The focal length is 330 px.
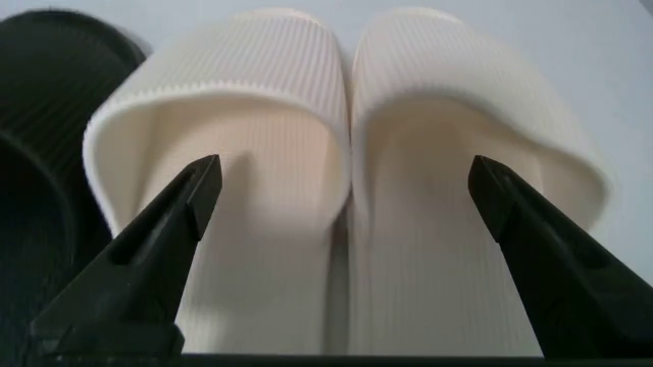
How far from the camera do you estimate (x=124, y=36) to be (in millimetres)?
186

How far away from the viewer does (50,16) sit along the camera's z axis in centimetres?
17.5

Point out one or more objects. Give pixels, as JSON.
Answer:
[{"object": "cream slippers", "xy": [337, 133]}]
